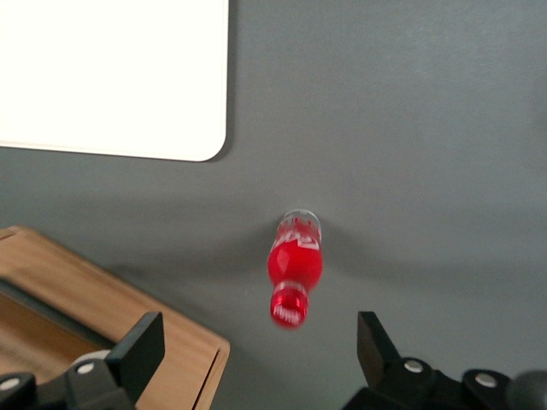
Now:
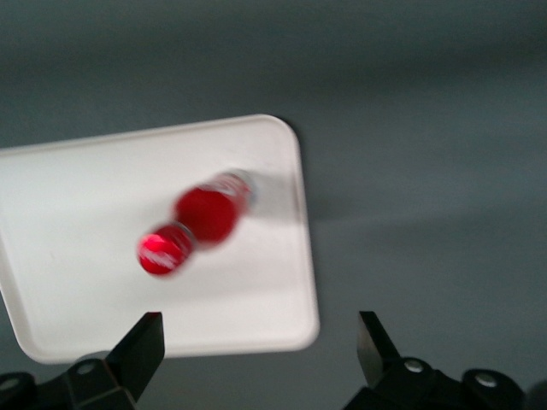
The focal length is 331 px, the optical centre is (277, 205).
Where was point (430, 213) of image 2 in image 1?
[351, 35]
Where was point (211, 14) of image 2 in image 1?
out of view
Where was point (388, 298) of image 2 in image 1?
[299, 121]
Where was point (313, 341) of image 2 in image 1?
[220, 157]
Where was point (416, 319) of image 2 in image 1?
[323, 149]
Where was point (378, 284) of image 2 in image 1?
[291, 104]
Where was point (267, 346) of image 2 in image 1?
[176, 155]
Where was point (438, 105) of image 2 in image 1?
out of view
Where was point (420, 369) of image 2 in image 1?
on the gripper
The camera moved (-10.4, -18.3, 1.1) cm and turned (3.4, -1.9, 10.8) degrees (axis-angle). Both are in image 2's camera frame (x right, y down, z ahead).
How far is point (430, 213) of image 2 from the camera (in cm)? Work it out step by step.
Match in image 1: (351, 35)
Lens distortion: small
Corrected for the turn = (351, 35) rotated by (-3.4, 1.9, -10.8) degrees = (330, 47)
Shift in y = 47 - 213 = -166 px
Pixels from centre = 47 - 205 = -158 px
Depth = (focal length * move down - pixels from centre * move ahead) / shift = (331 * (-18.3) - (-158) * 1.1) / (-166) = (-6057.3 - (-173.8)) / (-166) = -5883.5 / (-166) = 35.4 cm
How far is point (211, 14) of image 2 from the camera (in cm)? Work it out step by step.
Match in image 1: out of view, so can't triangulate
Depth: about 31.8 cm
